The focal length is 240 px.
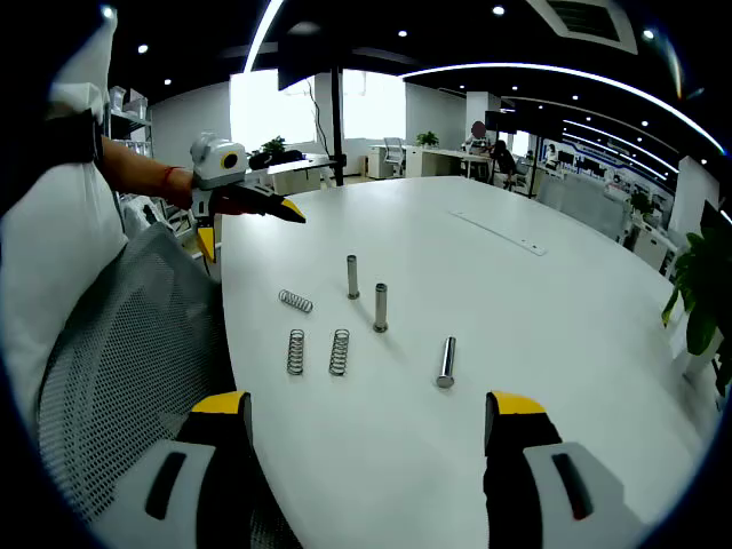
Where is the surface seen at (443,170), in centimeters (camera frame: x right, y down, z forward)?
(128.2, -197.9, 377.7)

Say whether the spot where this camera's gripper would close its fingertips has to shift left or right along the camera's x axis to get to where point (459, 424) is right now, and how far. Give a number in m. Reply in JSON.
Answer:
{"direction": "right", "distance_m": 0.073}

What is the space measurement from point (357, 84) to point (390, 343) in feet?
18.032

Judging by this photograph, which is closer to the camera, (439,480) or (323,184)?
(439,480)

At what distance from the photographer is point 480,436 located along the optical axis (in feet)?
0.525

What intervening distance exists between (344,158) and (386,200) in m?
0.474

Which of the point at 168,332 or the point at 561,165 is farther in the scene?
the point at 561,165

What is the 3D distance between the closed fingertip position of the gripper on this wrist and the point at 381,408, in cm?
8.1

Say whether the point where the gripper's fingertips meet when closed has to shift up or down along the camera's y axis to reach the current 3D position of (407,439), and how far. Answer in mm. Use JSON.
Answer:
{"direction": "down", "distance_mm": 65}

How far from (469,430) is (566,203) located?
43.25 inches

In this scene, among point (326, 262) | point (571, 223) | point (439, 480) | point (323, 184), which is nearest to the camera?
point (439, 480)

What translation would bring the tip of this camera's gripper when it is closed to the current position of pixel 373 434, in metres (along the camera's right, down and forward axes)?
(-0.001, 0.061, 0.046)

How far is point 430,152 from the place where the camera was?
137.82 inches

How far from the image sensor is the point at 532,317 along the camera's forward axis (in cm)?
27.7

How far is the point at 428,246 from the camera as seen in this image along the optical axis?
44.8cm

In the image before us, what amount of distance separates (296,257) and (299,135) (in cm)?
448.9

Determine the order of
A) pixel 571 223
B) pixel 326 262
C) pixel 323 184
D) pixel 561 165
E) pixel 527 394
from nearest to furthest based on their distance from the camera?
pixel 527 394
pixel 326 262
pixel 571 223
pixel 323 184
pixel 561 165

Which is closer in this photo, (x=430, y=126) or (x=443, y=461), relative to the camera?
(x=443, y=461)

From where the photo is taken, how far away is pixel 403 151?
4.055 m

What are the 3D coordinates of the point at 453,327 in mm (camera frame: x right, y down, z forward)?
(99, 52, 272)

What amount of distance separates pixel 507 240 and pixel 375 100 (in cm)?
531.6

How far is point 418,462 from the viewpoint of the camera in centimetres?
14.8

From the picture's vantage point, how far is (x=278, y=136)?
2645 millimetres

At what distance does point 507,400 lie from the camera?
0.297ft

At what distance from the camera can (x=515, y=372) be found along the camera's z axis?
0.692 ft

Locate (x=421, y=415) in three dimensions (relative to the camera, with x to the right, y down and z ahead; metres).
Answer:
(0.044, 0.114, 0.184)

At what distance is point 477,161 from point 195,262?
167.73 inches
